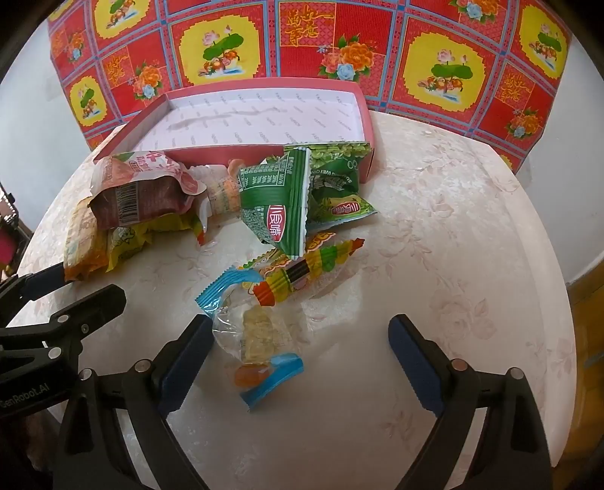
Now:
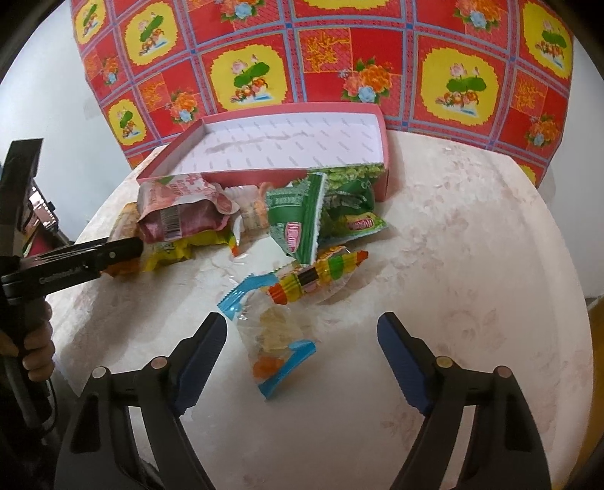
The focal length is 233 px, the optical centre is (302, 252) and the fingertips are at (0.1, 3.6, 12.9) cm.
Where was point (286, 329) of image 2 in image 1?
[272, 333]
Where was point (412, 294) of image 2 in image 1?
[402, 285]
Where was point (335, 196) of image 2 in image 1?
[318, 175]
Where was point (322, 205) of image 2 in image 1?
[309, 186]
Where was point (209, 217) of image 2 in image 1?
[172, 198]
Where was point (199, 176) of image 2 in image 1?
[161, 153]
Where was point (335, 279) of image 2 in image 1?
[326, 272]
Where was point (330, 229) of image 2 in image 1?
[313, 213]
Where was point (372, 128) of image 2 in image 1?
[350, 107]
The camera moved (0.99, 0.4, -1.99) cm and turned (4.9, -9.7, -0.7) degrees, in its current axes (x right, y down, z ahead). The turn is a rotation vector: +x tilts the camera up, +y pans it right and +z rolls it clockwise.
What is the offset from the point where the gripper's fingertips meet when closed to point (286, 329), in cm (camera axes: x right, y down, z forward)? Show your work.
Same point in image 1: (272, 333)
Lens distortion: small
With the camera's turn undone = (272, 333) rotated by (-4.9, 9.7, 0.7) degrees = (310, 355)
Disparity in y = 355 - 329 = 26 px
Pixels from centre = 355 - 252 = 103 px
Depth = (focal length * move down - pixels from centre * move ahead) / disparity = (233 * 0.4 - 103 * (-1.99)) / 26 = (93.2 - (-204.97)) / 26 = 298.17 / 26 = 11.5 cm
Right of the camera ~ -0.8 cm
Down from the camera ~ 4.0 cm
Offset = (right, down, depth) - fingertips = (-0.8, 4.0, 11.5) - (0.1, 3.6, 12.9) = (-0.9, 0.4, -1.4) cm
If I closed now, would that point be between the fingertips? yes
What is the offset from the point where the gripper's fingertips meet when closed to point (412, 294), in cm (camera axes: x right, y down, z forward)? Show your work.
Same point in image 1: (402, 285)
Lens distortion: too large to triangulate
Estimated depth ~ 13.5 cm
Right of the camera ~ 7.0 cm
Down from the camera ~ 2.7 cm
Offset = (right, down, depth) - fingertips = (7.0, 2.7, 13.5) - (0.1, 3.6, 12.9) = (6.9, -0.9, 0.6) cm
If I closed now, would that point be between the fingertips? no
